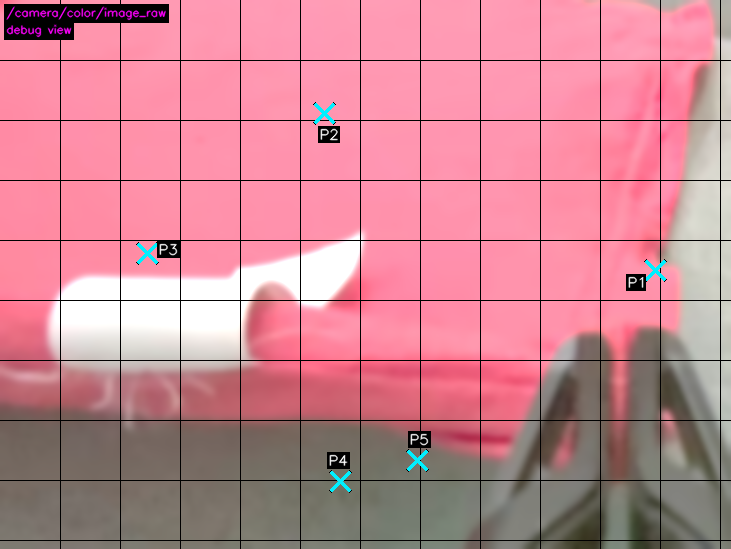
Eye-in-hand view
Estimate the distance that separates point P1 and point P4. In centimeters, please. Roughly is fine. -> about 9 cm
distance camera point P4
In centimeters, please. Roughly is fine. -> about 19 cm
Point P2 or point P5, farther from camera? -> point P2
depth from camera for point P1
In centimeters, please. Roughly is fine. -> about 21 cm
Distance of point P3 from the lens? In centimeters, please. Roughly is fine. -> about 21 cm
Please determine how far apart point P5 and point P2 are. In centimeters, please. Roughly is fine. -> about 12 cm
